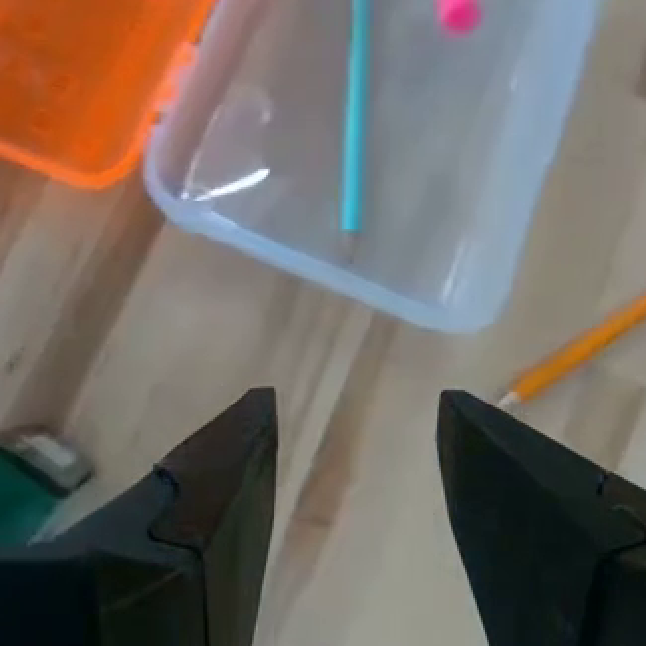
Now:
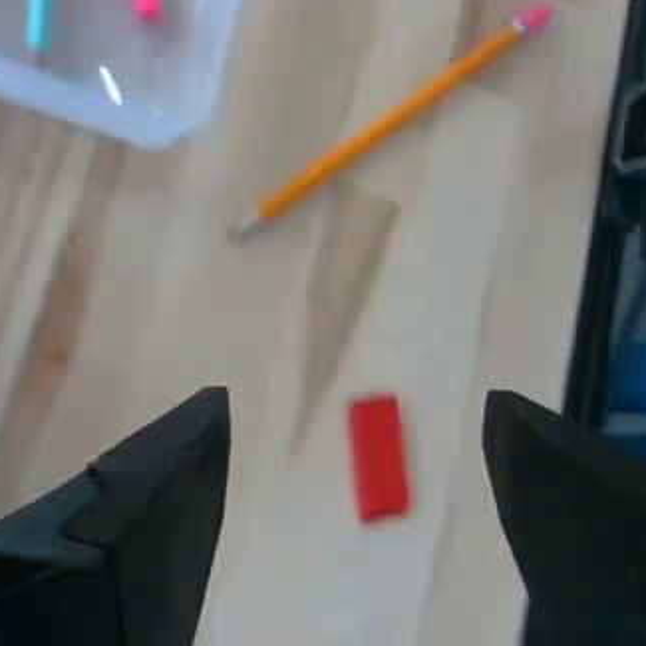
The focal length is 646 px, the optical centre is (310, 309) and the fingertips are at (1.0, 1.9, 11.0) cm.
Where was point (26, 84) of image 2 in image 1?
[330, 275]
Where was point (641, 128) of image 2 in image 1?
out of view
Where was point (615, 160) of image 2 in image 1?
out of view
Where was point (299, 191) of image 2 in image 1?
[555, 376]
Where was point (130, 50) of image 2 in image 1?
[421, 251]
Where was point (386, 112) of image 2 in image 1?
[641, 296]
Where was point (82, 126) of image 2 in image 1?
[364, 304]
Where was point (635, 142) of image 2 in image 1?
out of view
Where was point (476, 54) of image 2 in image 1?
out of view
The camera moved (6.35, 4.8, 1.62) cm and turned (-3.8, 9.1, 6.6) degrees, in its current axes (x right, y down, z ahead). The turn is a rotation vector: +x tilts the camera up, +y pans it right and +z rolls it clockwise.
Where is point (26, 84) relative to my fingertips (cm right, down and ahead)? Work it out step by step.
In image 1: (330, 275)
Lens distortion: small
With the camera's turn undone = (330, 275) rotated by (3.8, -9.1, -6.6) degrees = (220, 235)
Shift in x = 220 - 26 = 194 px
Pixels from centre = 220 - 310 = -90 px
Depth = (focal length * move right - pixels from centre * move ahead) / shift = (646 * 6.35 - (-90) * 1.62) / 194 = (4102.1 - (-145.8)) / 194 = 4247.9 / 194 = 21.9 cm
Right of the camera = (x - centre x) * depth / focal length = (26 - 310) * 21.9 / 646 = -9.6 cm
Down from the camera = (y - centre y) * depth / focal length = (84 - 309) * 21.9 / 646 = -7.6 cm
From the fingertips = (right, down, depth) - fingertips = (-9.6, -7.6, 21.9) - (1.0, 1.9, 11.0) = (-10.6, -9.5, 10.9) cm
Is that point where the fingertips would close? no
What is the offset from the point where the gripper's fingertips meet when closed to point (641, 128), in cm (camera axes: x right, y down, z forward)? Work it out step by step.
In image 1: out of view, so can't triangulate
Depth by eye ≈ 30.7 cm
Right of the camera ≈ 15.9 cm
Down from the camera ≈ -8.7 cm
From the fingertips = (right, down, depth) - fingertips = (15.9, -8.7, 30.7) - (1.0, 1.9, 11.0) = (14.9, -10.6, 19.7) cm
Is that point where the fingertips would close? no
